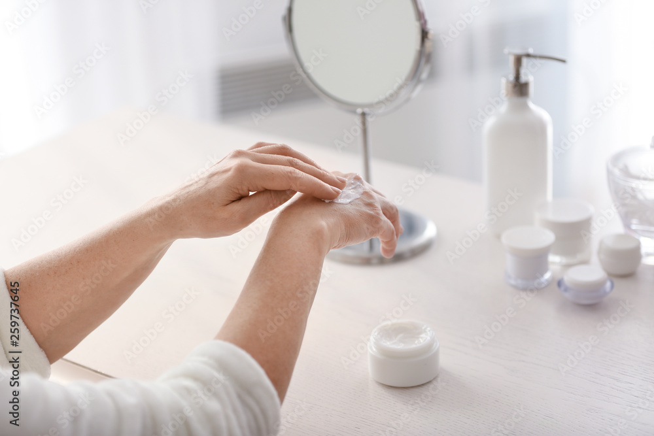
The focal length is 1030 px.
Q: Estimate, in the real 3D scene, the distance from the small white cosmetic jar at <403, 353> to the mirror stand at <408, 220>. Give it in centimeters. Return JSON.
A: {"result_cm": 28.0}
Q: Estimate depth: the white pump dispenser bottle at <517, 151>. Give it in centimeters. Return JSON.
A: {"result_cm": 100.1}
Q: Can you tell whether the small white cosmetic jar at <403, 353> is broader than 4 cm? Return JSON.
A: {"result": true}
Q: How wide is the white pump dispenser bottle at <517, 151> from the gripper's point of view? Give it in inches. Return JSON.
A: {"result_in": 2.6}
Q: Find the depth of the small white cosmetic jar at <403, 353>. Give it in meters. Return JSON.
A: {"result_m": 0.839}
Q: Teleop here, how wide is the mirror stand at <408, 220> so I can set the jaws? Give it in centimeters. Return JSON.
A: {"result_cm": 10.9}
